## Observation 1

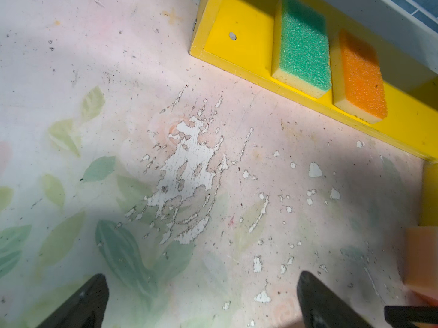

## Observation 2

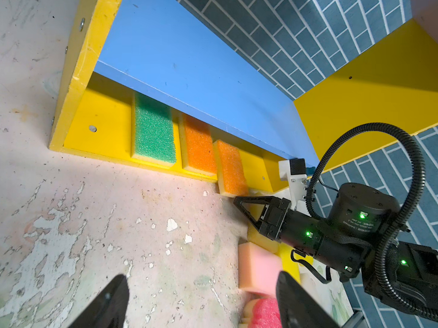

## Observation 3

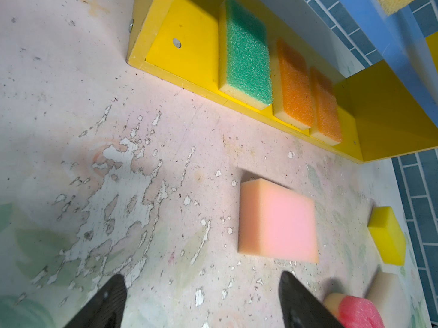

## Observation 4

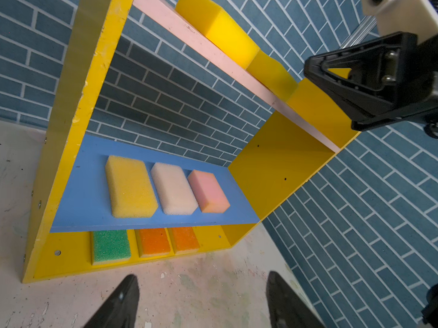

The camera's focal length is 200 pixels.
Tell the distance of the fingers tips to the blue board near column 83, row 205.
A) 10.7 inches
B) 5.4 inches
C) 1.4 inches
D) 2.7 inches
A
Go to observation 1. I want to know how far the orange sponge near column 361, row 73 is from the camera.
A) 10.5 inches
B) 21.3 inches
A
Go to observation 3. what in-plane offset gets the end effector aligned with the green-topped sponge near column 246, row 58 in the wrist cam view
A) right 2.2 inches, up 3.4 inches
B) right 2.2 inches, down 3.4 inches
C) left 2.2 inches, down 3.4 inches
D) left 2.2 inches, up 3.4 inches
A
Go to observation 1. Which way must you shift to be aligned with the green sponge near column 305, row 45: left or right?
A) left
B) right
B
